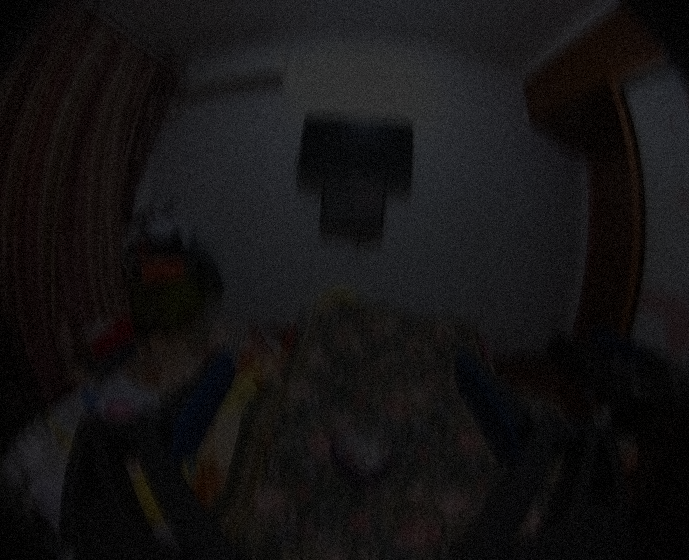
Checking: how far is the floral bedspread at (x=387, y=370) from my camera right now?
About 0.70 meters.
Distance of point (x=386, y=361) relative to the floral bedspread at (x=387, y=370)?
Somewhere around 0.09 meters.
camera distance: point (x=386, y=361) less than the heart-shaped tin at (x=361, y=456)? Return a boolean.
False
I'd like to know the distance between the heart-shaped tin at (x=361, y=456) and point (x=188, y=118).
It comes to 2.42 meters.
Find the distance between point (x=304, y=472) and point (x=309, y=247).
I'd say 1.53 meters.
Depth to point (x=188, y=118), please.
It's 1.61 meters away.
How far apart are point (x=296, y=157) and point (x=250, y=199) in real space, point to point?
I'd say 0.43 meters.
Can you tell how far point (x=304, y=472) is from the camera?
Roughly 0.30 meters from the viewpoint.
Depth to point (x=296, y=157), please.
1.66 meters from the camera.
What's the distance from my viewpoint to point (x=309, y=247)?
Approximately 1.75 meters.
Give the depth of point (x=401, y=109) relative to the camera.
Roughly 1.58 meters from the viewpoint.
